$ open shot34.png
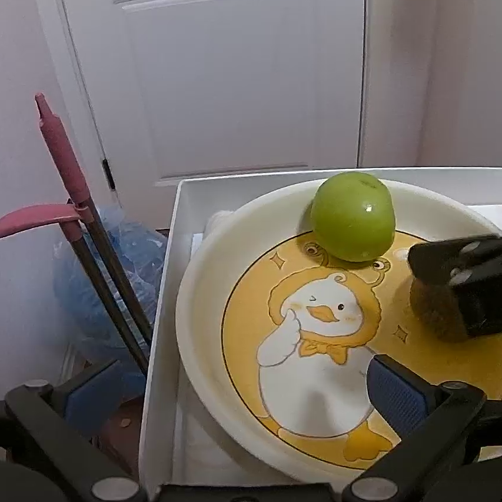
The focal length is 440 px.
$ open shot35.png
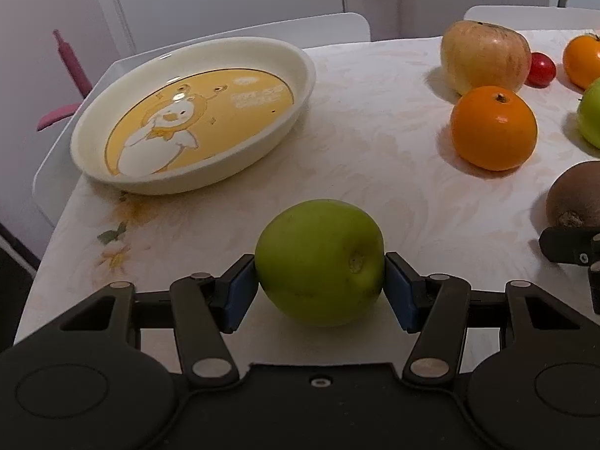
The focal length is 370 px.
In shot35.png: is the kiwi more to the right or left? Right
